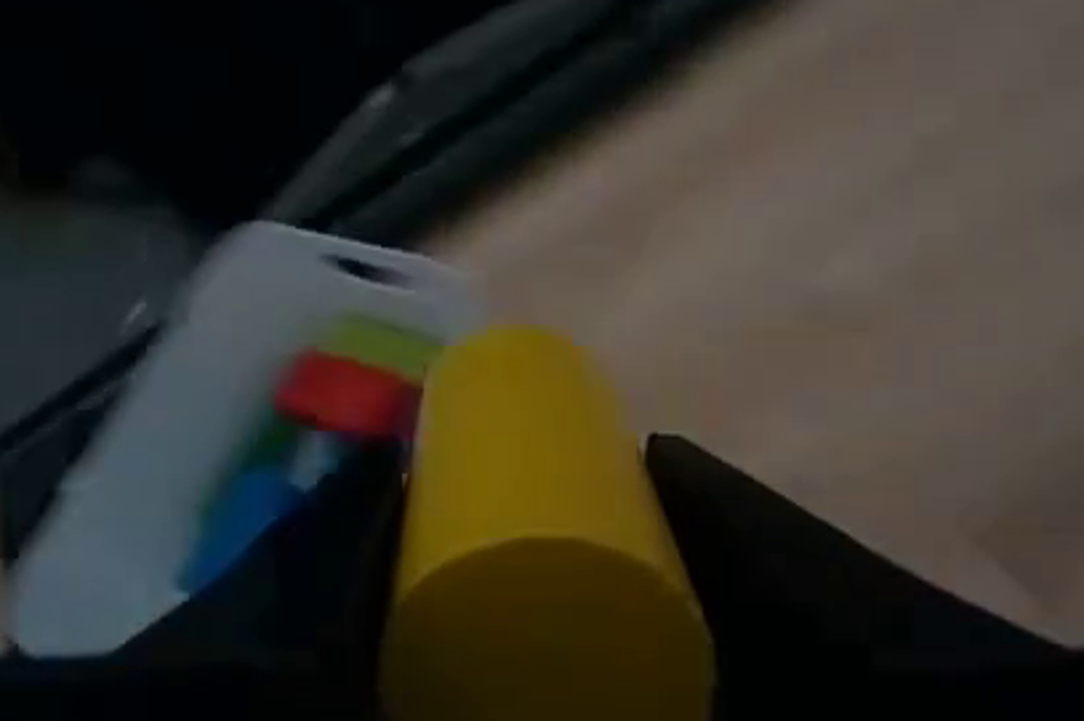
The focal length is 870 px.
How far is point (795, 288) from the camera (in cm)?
34.2
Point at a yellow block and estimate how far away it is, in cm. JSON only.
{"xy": [547, 674], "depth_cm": 6.9}
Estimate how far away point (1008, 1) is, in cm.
36.4
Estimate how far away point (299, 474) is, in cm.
36.6
